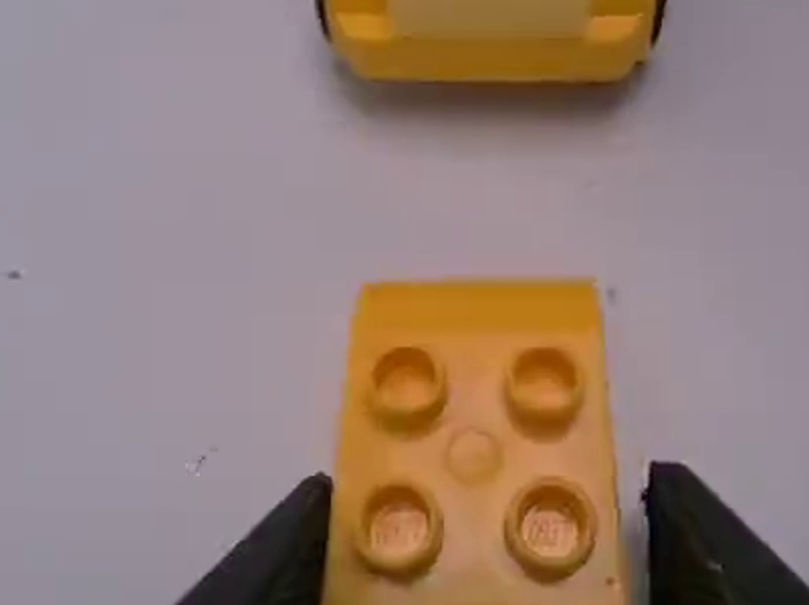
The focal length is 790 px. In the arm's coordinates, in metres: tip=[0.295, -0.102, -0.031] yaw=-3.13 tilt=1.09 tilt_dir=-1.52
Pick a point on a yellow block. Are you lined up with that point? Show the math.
Yellow block: pixel (473, 581)
Going straight down, the gripper lands at: (497, 511)
Offset right in the picture ≈ -0.001 m
Offset up in the picture ≈ -0.010 m
Picture right, in the arm's axes = (cos(yaw), sin(yaw)) = (cos(-3.13), sin(-3.13)) = (-1.000, -0.012)
Picture up, in the arm's axes = (-sin(yaw), cos(yaw)) = (0.012, -1.000)
Move = offset right × picture right + offset up × picture up = -0.001 × (-1.000, -0.012) + (-0.010) × (0.012, -1.000) = (0.001, 0.010) m
Target = tip + move = (0.295, -0.102) + (0.001, 0.010) = (0.296, -0.092) m
Distance to move = √(0.001² + 0.010²) = 0.010 m
Lined up (within 0.02 m)? 0.010 < 0.02, so yes
